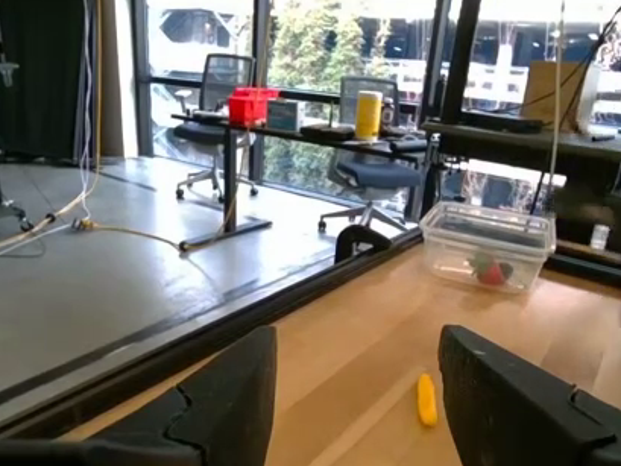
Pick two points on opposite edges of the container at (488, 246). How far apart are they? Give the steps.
Actual span ≈ 14.6 cm
Edge pixels: (424, 236), (545, 258)
Span in the image = √((545 − 424)² + (258 − 236)²) = 123 px
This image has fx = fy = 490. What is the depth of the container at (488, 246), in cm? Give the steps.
Depth = focal length × actual span ÷ span in the image = 490 × 14.6 ÷ 123 = 58.2 cm
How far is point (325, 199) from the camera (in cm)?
410.1
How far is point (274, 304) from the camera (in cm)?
51.7
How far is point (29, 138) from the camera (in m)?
4.469
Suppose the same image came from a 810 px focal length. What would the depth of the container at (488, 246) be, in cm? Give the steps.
Depth = focal length × actual span ÷ span in the image = 810 × 14.6 ÷ 123 = 96.1 cm
